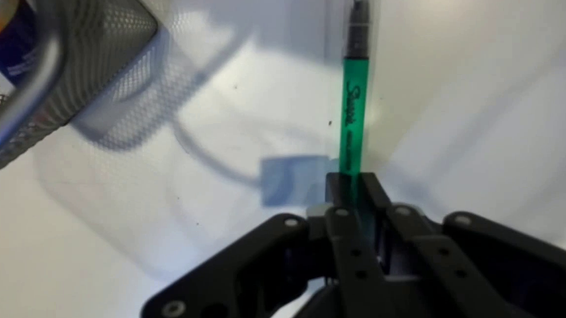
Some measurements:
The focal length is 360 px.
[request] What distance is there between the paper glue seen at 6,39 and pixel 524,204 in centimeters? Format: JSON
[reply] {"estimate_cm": 24.5}
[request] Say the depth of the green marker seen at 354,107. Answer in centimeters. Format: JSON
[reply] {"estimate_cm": 16.5}
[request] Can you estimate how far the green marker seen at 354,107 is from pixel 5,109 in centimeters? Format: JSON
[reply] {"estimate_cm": 13.1}
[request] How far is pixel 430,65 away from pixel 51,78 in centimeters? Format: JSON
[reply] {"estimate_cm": 15.5}
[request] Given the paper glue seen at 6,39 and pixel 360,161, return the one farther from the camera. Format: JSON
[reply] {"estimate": "pixel 360,161"}
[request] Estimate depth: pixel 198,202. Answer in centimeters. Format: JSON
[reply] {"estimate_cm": 19.2}
